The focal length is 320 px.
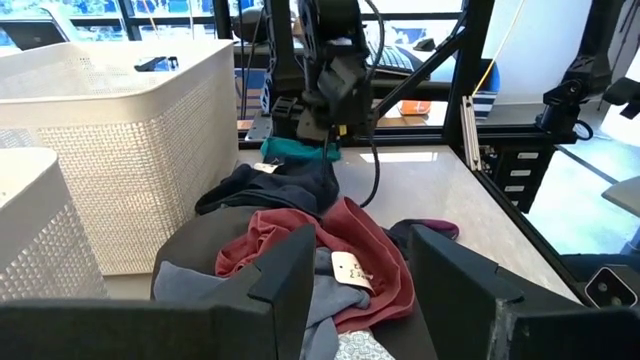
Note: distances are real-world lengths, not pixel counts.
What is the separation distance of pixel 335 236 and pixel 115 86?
19.95 inches

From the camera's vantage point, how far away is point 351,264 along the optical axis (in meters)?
0.300

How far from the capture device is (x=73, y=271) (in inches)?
7.55

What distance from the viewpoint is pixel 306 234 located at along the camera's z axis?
9.6cm

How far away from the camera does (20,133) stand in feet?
0.895

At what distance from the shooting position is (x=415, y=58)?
104.2 cm

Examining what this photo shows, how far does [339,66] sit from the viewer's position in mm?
415

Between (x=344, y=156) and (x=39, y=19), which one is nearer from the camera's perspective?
(x=344, y=156)

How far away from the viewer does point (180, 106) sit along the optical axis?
339mm

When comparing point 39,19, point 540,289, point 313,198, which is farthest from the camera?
point 39,19

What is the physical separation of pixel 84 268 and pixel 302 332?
7.44 inches

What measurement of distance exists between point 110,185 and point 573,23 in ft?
12.248

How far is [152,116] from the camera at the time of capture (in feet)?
0.940

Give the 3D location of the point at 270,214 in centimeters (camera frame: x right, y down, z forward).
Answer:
(-4.8, 2.9, 30.0)

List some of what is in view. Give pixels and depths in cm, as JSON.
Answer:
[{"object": "dark red garment", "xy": [378, 252], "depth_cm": 31.0}]

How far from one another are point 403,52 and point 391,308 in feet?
3.351

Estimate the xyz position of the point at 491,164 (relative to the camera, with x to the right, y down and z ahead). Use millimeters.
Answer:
(382, -43, 730)

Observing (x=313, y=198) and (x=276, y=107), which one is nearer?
(x=313, y=198)
